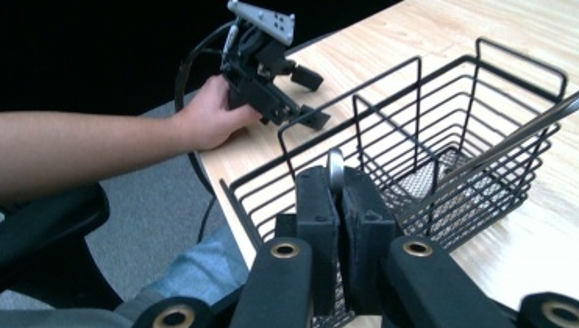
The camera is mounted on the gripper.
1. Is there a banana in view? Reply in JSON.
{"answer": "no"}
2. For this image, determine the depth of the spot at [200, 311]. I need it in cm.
Approximately 5.5 cm
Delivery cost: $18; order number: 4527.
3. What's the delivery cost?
$18
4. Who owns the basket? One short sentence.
I can't tell who owns it from the photo.
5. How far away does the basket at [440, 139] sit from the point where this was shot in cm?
Approximately 34.4 cm
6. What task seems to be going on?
moving a shiny metal object at a wire basket
